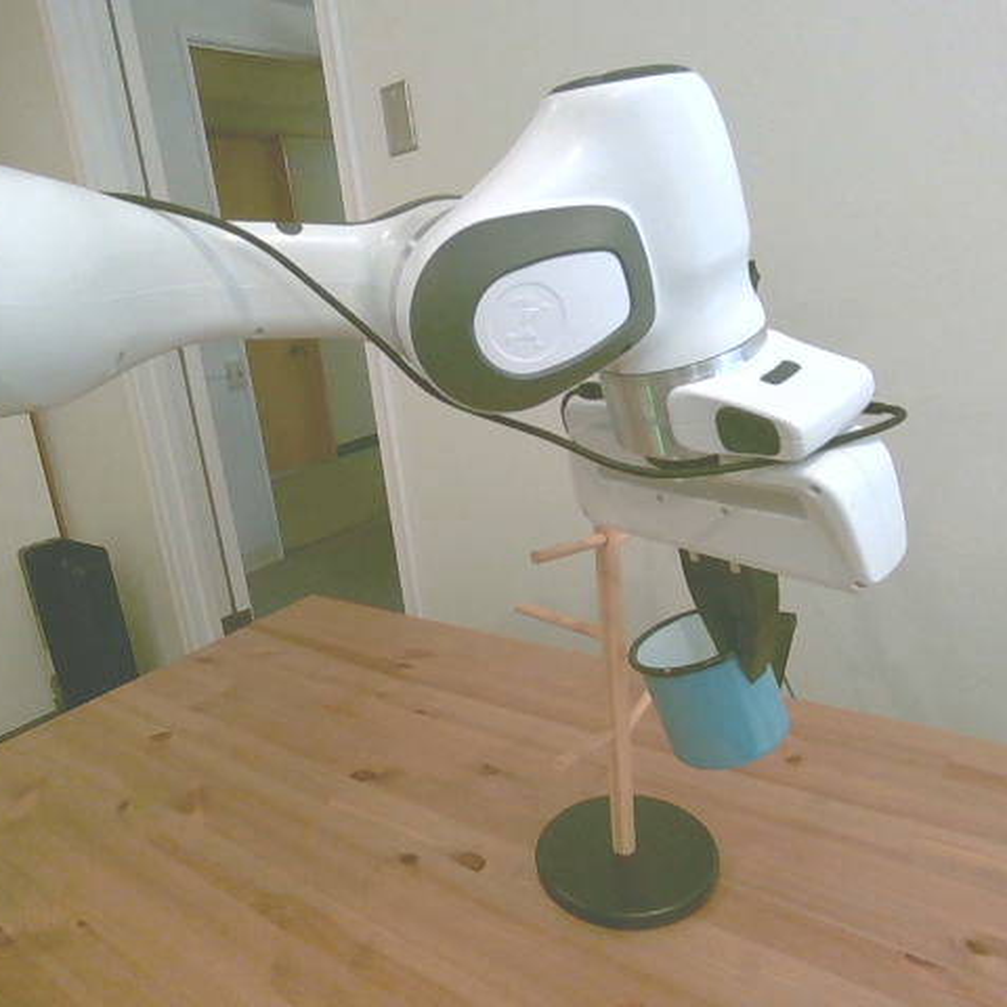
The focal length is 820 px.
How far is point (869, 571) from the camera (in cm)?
38.2
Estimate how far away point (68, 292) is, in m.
0.328
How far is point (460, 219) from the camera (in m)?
0.356
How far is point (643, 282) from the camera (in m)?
0.358
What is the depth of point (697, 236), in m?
0.363
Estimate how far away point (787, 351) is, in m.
0.400
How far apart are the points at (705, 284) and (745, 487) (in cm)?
10.8
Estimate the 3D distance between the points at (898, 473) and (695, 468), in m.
0.092
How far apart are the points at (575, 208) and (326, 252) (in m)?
0.153
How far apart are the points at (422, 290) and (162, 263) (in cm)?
13.4
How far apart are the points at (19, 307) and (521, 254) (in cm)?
19.7
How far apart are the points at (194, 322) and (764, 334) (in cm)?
28.5
